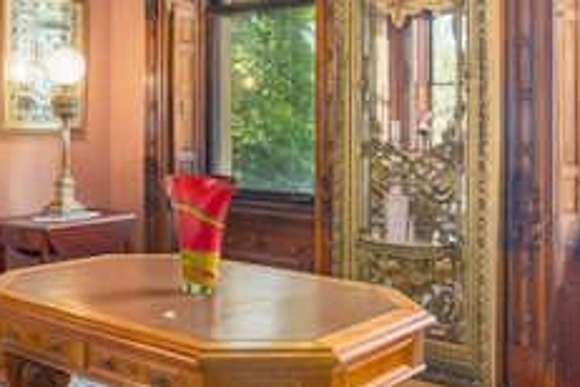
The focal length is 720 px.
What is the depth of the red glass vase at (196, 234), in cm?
211.1
